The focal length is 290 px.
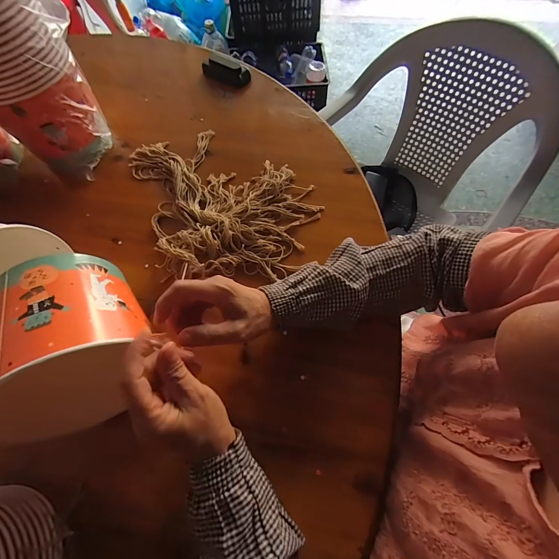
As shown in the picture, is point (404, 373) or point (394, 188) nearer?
point (404, 373)

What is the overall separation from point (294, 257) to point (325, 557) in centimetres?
34.0

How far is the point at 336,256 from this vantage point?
364 millimetres

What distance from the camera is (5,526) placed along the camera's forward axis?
0.27m

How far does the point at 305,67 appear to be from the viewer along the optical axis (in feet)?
4.39

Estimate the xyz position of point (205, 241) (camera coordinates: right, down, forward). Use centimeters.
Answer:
(-10.5, -5.4, 40.5)

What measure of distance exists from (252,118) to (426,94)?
21.15 inches

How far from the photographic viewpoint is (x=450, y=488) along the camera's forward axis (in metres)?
0.24

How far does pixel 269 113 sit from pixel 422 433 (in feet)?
1.90

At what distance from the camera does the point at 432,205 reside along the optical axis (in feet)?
2.87

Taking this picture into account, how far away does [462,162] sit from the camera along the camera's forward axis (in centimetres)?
79.5

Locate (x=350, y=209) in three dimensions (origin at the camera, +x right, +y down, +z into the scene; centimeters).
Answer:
(11.2, -11.2, 45.6)

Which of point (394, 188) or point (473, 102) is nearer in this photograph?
point (473, 102)

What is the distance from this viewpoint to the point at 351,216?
44.9cm

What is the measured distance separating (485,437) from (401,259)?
0.19 meters

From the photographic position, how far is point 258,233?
1.444 ft

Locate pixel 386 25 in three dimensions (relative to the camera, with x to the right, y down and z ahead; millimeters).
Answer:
(729, -1737, 1958)

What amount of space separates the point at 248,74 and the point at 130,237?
0.42 m

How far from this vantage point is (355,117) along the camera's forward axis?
64.55 inches

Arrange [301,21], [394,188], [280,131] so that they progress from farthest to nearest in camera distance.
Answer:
[301,21] > [394,188] > [280,131]

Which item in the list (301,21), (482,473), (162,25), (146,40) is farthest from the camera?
(162,25)

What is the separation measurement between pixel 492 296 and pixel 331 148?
0.37m

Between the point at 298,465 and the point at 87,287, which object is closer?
the point at 87,287
